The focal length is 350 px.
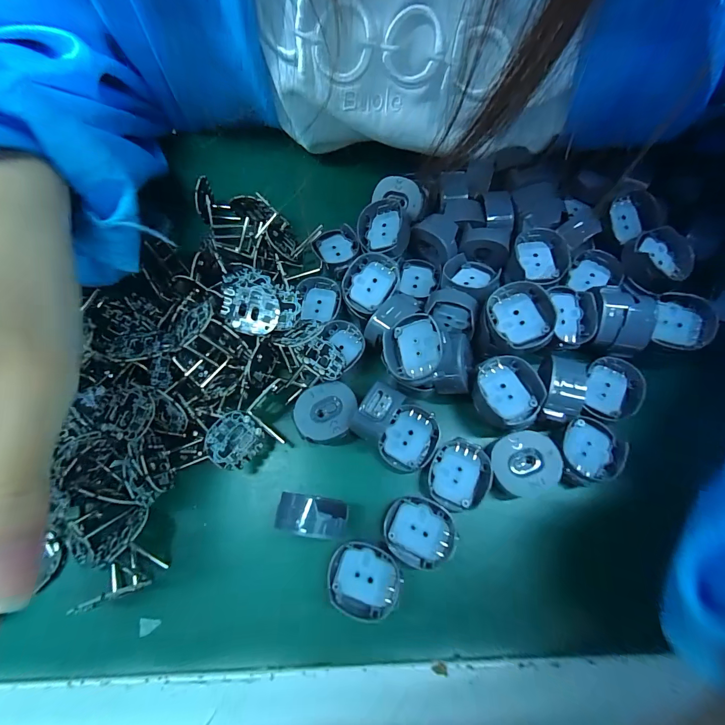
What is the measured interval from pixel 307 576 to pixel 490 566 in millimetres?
88

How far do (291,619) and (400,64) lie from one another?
9.97 inches

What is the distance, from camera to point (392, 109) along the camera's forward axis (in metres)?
0.18

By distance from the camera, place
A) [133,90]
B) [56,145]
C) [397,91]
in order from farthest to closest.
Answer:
1. [133,90]
2. [397,91]
3. [56,145]

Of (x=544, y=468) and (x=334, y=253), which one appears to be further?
(x=334, y=253)

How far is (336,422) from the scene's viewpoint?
0.15 m

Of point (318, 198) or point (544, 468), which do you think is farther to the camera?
point (318, 198)

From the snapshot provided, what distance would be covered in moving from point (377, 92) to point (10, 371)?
189mm

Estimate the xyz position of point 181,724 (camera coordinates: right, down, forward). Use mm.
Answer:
(-66, 132, 129)

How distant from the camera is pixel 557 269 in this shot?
0.17 metres

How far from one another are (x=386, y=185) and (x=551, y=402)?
13.9cm

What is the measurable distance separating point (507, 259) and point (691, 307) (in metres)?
0.08

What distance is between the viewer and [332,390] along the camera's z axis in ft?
0.52

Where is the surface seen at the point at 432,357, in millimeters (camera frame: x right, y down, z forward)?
(28, -2, 143)

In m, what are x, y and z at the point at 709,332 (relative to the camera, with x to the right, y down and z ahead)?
(0.150, -0.013, 0.153)

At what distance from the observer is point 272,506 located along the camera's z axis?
0.550 feet

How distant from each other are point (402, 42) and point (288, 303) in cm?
12.7

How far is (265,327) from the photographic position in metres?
0.16

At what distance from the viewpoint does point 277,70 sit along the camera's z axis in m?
0.17

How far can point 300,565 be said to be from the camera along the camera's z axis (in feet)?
0.51

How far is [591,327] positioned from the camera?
160mm

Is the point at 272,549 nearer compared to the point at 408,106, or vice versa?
the point at 272,549

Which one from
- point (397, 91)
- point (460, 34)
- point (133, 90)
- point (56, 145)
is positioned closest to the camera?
point (56, 145)
